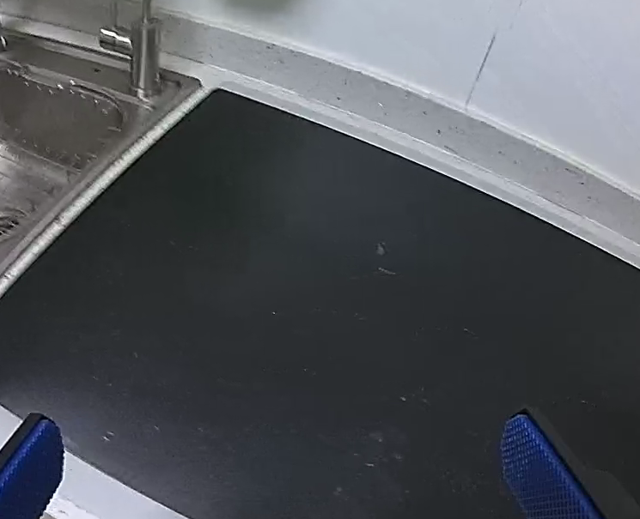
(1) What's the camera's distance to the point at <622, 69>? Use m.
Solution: 0.489 m
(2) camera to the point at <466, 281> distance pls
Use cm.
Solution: 48.6 cm
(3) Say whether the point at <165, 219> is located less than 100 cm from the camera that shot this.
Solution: Yes
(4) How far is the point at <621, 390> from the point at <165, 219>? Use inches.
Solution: 18.0 in
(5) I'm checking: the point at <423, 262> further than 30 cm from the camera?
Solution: Yes
